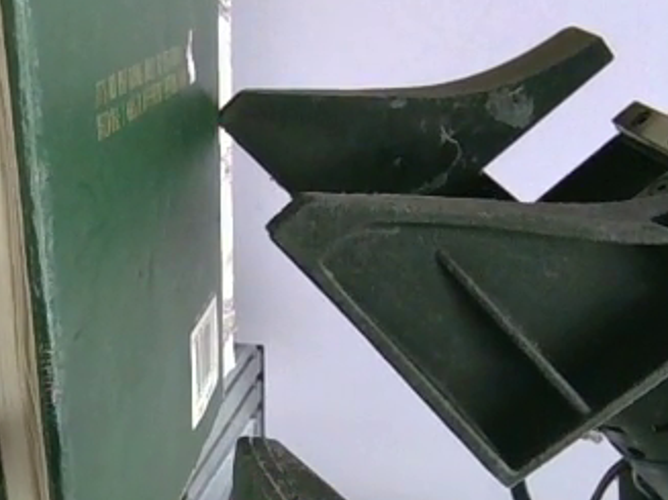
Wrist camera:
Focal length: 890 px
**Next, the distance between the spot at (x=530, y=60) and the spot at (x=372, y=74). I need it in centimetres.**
39.6 centimetres

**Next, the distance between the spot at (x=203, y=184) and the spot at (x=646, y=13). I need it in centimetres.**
50.2 centimetres

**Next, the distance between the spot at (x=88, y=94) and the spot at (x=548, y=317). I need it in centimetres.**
11.4 centimetres

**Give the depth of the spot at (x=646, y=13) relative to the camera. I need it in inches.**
26.4 inches

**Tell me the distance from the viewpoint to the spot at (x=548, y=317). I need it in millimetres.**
211 millimetres

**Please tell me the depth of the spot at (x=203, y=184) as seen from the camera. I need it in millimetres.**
251 millimetres

